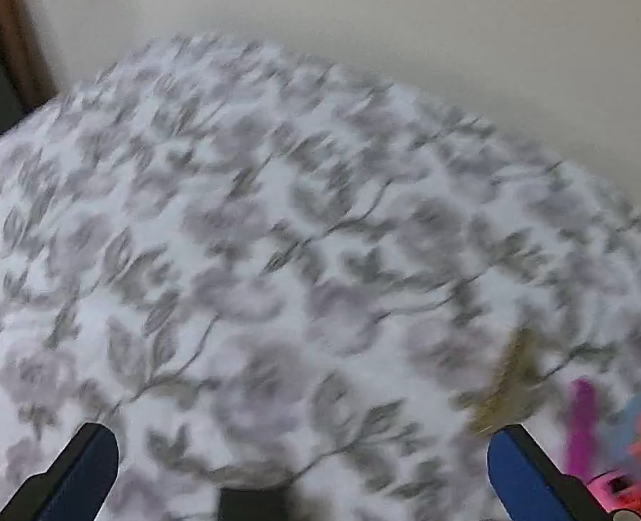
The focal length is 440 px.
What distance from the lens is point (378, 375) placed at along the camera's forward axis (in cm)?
27.3

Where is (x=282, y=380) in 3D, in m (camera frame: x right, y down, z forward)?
(-0.023, 0.075, 0.268)

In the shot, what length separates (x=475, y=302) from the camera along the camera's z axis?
0.308m

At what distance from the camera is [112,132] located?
1.451ft

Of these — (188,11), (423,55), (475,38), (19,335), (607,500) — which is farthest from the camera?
(188,11)

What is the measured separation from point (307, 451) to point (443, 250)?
0.185 meters

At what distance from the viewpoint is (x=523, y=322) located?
298mm

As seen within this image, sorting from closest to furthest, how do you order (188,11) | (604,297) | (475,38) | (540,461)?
(540,461) < (604,297) < (475,38) < (188,11)

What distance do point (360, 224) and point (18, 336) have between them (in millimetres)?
288

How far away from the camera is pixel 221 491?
203 millimetres

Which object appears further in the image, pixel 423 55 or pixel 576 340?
pixel 423 55

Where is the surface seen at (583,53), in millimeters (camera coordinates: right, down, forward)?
(267, -216, 355)

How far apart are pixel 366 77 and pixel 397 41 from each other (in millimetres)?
60

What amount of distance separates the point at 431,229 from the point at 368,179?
7.5 centimetres

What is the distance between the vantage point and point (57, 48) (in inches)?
37.93

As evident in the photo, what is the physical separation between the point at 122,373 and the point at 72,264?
4.69 inches

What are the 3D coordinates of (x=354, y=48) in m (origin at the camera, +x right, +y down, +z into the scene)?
(0.045, -0.271, 0.515)

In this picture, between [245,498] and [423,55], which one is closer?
[245,498]

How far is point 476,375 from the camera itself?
10.74 inches

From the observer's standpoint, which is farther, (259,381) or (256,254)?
(256,254)

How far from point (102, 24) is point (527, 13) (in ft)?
2.772

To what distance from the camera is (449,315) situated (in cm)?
30.1

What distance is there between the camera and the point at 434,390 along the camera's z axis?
0.873 feet
